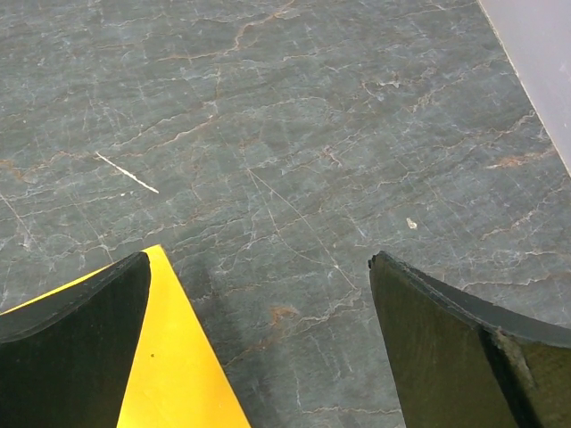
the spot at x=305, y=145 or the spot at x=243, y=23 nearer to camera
the spot at x=305, y=145
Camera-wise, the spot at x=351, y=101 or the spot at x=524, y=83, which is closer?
the spot at x=351, y=101
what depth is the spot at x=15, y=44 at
36 cm
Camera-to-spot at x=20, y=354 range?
7 cm
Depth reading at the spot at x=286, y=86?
36 cm
